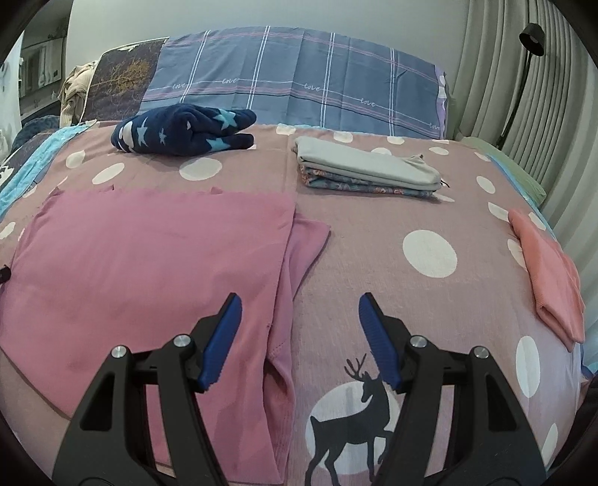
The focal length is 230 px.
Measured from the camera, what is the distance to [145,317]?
14.1 cm

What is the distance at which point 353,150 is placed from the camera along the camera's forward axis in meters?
0.34

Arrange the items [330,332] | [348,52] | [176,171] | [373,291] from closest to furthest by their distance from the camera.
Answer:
[330,332], [373,291], [176,171], [348,52]

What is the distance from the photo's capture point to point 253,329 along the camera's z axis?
14.3 centimetres

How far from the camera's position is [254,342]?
0.14m

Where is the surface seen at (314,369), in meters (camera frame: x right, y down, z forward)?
(0.010, 0.091, 0.140)

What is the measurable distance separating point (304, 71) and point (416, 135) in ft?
1.89

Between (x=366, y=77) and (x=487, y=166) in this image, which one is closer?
(x=487, y=166)

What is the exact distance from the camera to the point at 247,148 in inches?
17.37

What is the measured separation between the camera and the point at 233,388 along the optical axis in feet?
0.40

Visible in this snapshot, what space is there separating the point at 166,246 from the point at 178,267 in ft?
0.10

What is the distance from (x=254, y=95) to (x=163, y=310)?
2.991 ft

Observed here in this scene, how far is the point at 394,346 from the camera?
0.07 m

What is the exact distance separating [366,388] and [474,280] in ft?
0.56

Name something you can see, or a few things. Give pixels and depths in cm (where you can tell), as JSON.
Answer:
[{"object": "black lamp", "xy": [532, 35]}, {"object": "blue plaid pillow", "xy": [299, 74], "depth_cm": 79.8}, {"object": "folded salmon cloth", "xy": [549, 280]}]

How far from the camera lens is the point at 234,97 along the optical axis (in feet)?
2.60

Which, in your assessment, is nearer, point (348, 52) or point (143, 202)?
point (143, 202)

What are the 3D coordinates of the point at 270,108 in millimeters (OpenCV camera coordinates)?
(-116, -512, 808)
